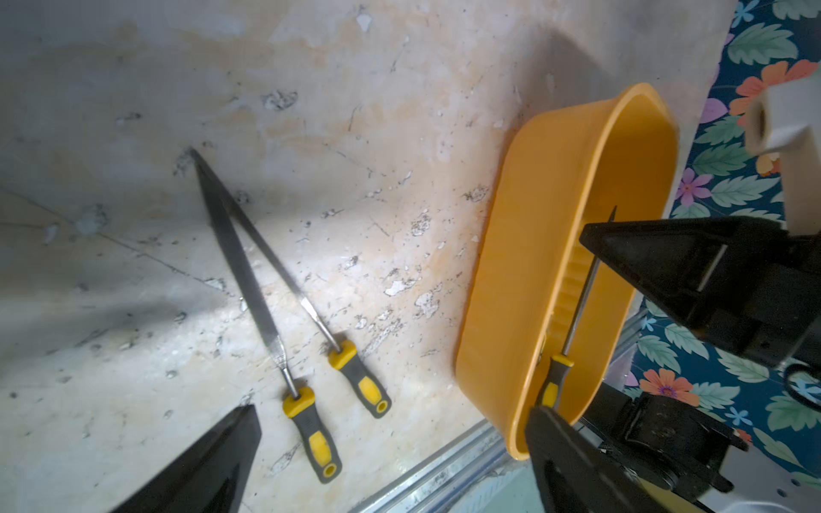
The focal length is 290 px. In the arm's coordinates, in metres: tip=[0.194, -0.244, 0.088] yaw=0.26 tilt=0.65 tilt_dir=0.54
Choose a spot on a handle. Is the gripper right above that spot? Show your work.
Handle: at (300, 408)
Going straight down, the gripper lands at: (314, 323)
Error right in the picture ~ -0.014 m
Error up in the picture ~ -0.041 m
Picture right, in the arm's axes = (cos(yaw), sin(yaw)) = (cos(0.26), sin(0.26)) = (0.966, 0.257)
Picture up, in the arm's axes = (-sin(yaw), cos(yaw)) = (-0.257, 0.966)
Move = error right * picture right + error up * picture up = -0.014 * (0.966, 0.257) + (-0.041) * (-0.257, 0.966) = (-0.003, -0.043) m
Target = tip + move = (0.194, -0.244) + (-0.003, -0.043) = (0.191, -0.287) m
Distance to move = sqrt((-0.003)**2 + (-0.043)**2) = 0.043 m
Lined up (within 0.02 m)? 0.043 >= 0.02, so no
